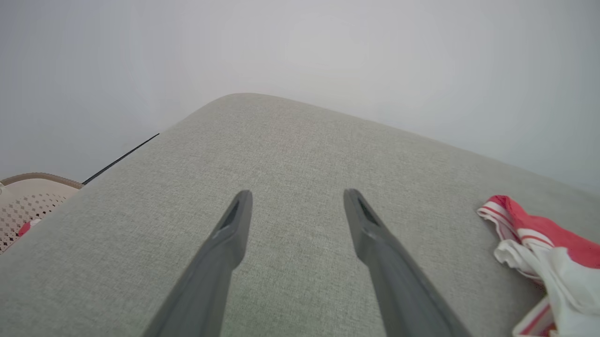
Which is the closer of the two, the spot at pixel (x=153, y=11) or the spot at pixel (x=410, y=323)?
the spot at pixel (x=410, y=323)
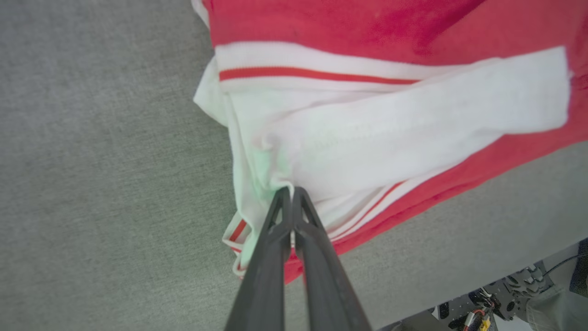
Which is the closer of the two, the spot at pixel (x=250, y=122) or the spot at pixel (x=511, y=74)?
the spot at pixel (x=250, y=122)
